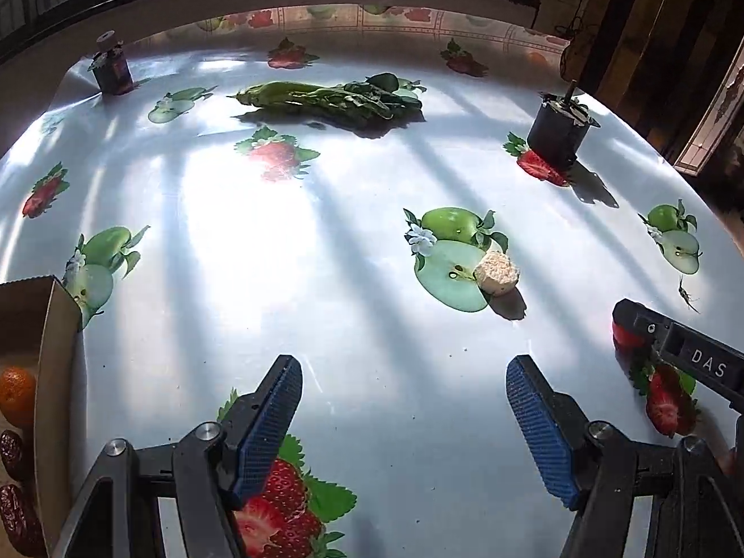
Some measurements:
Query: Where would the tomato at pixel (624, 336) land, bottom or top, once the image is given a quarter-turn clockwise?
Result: Bottom
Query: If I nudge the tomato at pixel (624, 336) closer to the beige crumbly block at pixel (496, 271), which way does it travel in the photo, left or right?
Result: Left
